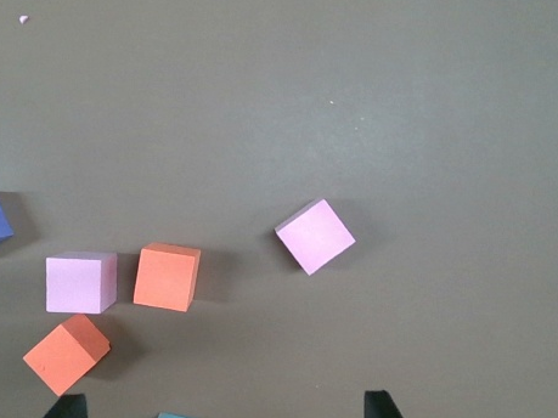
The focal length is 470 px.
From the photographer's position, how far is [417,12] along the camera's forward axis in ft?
1.857

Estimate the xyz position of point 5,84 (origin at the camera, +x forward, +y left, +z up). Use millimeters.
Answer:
(548, 326, 149)

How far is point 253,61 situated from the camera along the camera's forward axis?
56.0 cm

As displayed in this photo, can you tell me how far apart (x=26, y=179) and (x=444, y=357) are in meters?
0.554

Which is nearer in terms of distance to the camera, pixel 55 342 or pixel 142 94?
pixel 55 342

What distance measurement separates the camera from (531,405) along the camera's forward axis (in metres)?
0.586

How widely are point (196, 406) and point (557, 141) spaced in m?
0.543

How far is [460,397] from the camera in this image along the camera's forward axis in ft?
1.907

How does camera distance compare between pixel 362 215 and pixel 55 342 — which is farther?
pixel 362 215

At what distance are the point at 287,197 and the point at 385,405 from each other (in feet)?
1.435

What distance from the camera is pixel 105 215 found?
55.9 centimetres

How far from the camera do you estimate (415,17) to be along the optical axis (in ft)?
1.857

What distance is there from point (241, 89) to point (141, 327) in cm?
31.2

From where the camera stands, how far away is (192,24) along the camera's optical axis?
0.555 metres

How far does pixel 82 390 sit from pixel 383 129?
488 millimetres

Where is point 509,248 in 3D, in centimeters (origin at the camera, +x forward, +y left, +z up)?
(57.8, -27.9, -4.8)

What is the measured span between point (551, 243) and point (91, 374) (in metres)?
0.585

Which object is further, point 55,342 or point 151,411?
point 151,411

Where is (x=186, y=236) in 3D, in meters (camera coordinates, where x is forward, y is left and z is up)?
(0.564, 0.112, -0.033)

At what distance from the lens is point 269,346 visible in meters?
0.570

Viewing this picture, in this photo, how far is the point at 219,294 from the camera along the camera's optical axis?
0.567 meters
